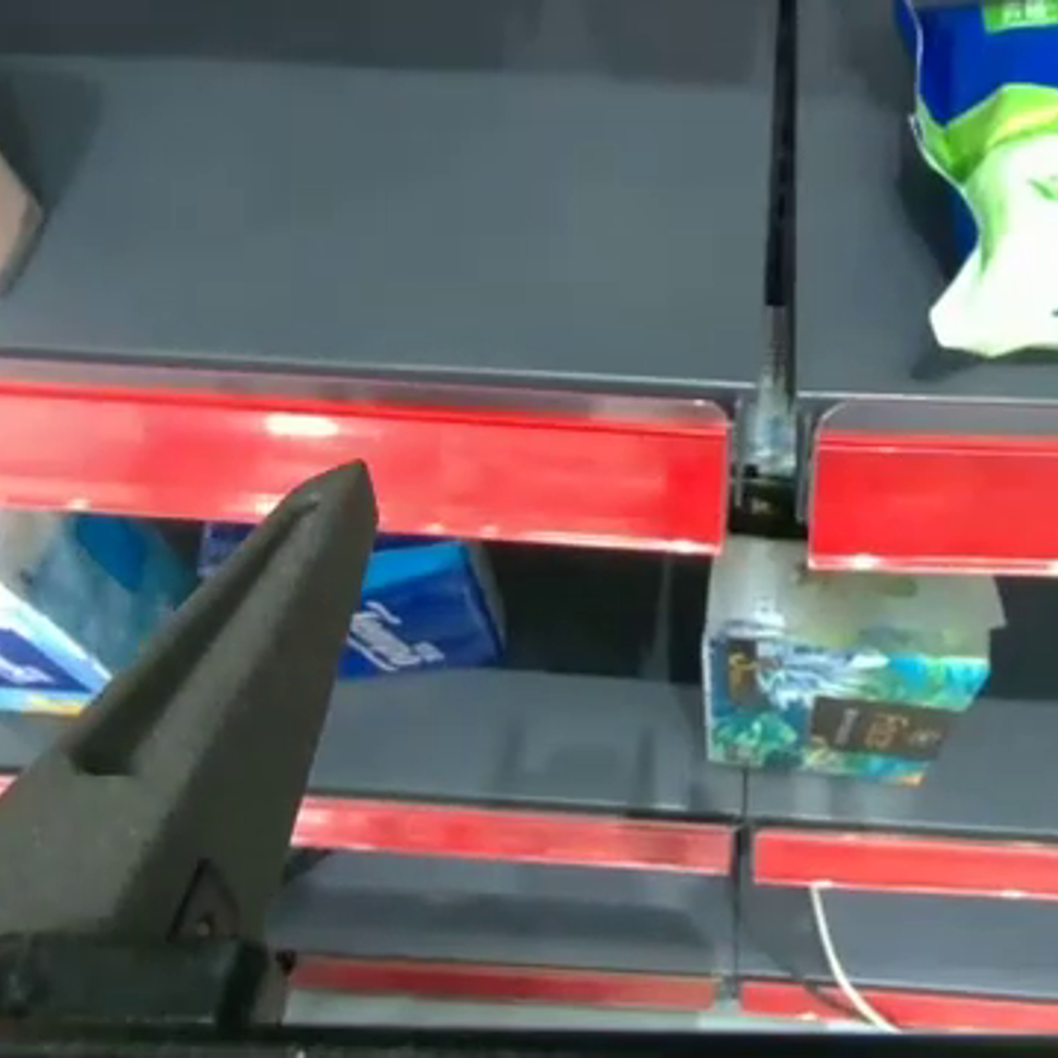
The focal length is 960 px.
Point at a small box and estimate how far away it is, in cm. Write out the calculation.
Position in the image: (847, 650)
Endpoints: (706, 647), (986, 680)
Span in the image = sqrt((986 - 706)^2 + (680 - 647)^2) = 282 px
Physical span: about 13.9 cm
Depth = focal length * physical span / span in the image = 960 * 13.9 / 282 = 47.3 cm
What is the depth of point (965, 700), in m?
0.495
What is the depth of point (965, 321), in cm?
23.8
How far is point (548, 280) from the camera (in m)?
0.278
